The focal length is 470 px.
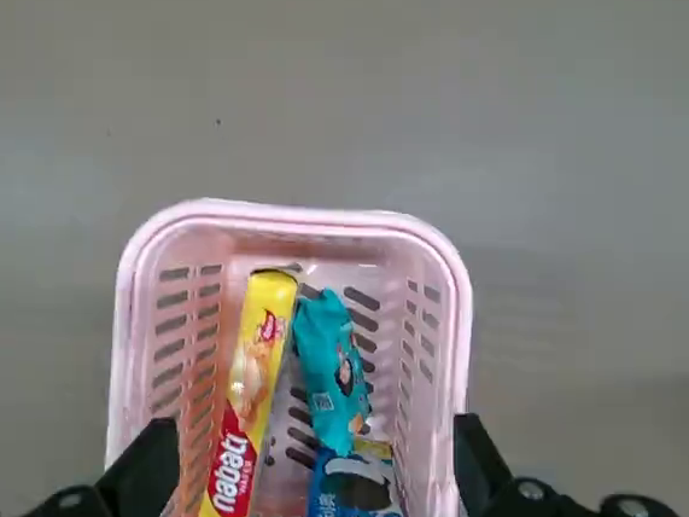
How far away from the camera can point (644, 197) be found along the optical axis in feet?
1.322

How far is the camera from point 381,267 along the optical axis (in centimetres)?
40.5

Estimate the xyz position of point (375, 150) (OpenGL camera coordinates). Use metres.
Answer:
(0.027, 0.094, -0.407)

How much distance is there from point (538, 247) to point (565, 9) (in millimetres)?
208

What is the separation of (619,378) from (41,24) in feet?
1.962

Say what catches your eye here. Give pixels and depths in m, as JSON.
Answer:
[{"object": "slim teal packet", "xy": [331, 366], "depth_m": 0.361}, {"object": "yellow packet", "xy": [247, 422], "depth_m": 0.316}, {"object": "basket", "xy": [140, 314], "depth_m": 0.268}]

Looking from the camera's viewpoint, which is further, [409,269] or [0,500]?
[0,500]

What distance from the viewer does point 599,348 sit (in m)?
0.408

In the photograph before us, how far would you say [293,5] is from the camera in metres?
0.405

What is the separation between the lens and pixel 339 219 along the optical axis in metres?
0.256

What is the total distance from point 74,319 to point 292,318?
0.702 ft

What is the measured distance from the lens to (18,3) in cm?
40.9

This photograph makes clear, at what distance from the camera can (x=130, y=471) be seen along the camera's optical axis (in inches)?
4.41

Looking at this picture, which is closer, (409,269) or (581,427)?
(409,269)

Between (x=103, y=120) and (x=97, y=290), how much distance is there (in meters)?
0.151

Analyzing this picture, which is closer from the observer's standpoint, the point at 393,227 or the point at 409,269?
the point at 393,227

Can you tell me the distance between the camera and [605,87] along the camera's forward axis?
0.402 metres

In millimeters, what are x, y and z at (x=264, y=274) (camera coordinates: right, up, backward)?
(-55, -11, -321)
